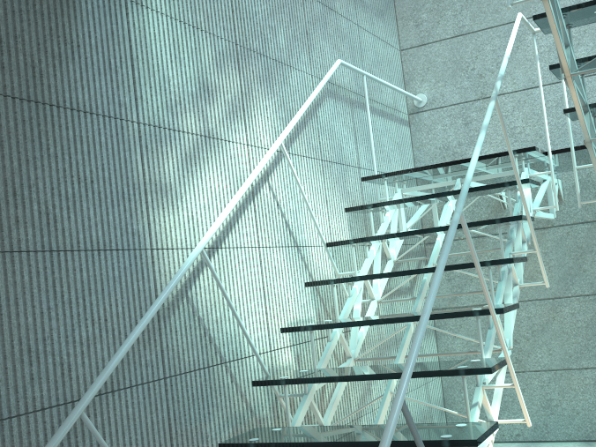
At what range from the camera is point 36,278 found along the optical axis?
2.04m

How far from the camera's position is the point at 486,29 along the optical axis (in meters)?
4.62

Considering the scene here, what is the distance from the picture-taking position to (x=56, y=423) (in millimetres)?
2019

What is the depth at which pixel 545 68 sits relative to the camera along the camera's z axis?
14.6ft

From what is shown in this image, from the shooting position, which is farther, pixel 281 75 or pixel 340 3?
pixel 340 3

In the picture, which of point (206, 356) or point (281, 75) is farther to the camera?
point (281, 75)

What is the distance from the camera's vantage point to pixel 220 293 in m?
2.76

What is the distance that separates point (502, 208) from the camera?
454 centimetres

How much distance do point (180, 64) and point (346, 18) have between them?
1.65m

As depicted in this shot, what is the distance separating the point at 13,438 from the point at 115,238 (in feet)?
2.16

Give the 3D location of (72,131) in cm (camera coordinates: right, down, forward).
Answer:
(-64, -26, 223)

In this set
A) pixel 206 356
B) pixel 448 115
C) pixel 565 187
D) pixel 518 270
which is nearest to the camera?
pixel 206 356

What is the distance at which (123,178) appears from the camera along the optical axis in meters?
2.39

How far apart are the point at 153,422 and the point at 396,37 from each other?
10.5ft

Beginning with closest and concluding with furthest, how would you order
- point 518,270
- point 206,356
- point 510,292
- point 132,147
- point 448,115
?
point 132,147
point 206,356
point 510,292
point 518,270
point 448,115

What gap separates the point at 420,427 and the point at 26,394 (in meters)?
1.12

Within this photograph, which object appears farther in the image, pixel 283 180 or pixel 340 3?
pixel 340 3

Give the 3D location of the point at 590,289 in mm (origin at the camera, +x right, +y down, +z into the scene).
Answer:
(1626, 368, 4306)

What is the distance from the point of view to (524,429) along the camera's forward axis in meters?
4.46

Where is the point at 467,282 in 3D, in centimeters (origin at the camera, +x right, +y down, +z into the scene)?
(101, 35, 464)

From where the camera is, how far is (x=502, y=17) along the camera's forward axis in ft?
15.0

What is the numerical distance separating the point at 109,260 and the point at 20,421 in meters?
0.54

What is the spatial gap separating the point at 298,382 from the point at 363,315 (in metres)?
1.28
